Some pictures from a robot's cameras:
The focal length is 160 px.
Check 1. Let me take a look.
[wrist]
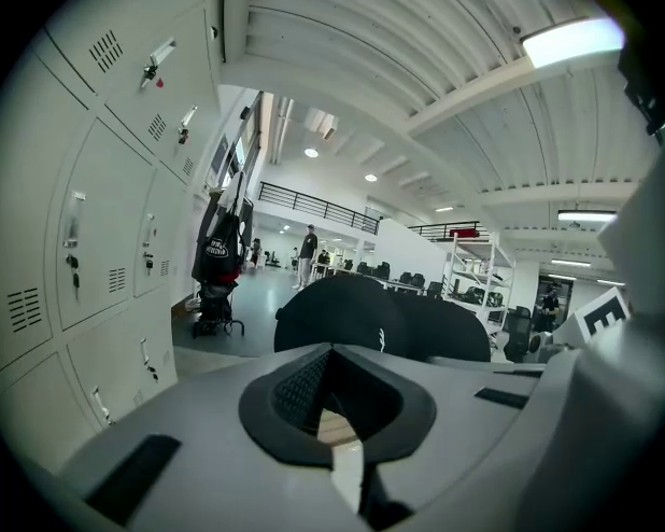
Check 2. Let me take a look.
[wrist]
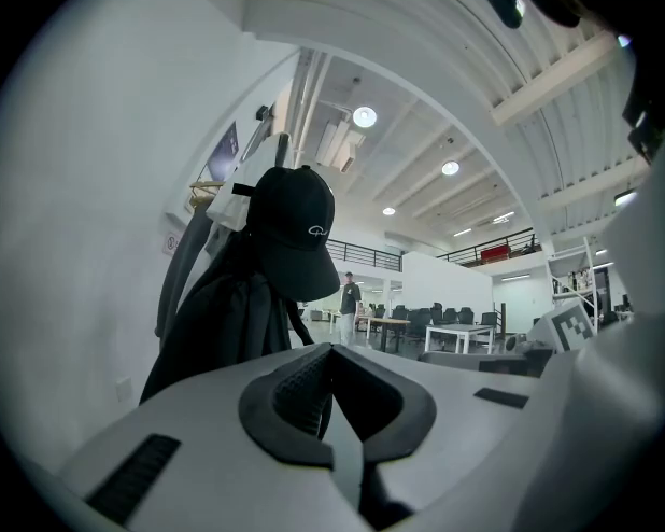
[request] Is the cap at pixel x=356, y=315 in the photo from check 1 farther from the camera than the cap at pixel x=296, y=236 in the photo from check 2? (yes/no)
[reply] no
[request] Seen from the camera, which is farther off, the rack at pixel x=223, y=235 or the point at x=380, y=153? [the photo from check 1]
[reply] the point at x=380, y=153
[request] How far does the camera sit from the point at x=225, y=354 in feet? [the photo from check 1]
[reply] 3.6 feet
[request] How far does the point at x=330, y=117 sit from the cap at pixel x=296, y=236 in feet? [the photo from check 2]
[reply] 15.1 feet
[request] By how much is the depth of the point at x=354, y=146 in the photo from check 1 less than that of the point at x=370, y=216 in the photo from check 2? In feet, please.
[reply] 4.6 feet
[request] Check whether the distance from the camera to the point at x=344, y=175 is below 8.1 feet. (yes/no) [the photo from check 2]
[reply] no
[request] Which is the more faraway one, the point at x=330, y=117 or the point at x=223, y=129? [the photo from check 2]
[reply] the point at x=330, y=117
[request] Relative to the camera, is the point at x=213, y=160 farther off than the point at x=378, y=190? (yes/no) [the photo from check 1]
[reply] no
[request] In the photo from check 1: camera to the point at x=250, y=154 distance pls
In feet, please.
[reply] 14.2 feet
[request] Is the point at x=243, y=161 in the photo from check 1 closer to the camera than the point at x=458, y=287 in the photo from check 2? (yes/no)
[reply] yes
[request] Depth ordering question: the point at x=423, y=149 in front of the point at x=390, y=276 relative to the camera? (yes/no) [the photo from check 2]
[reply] yes
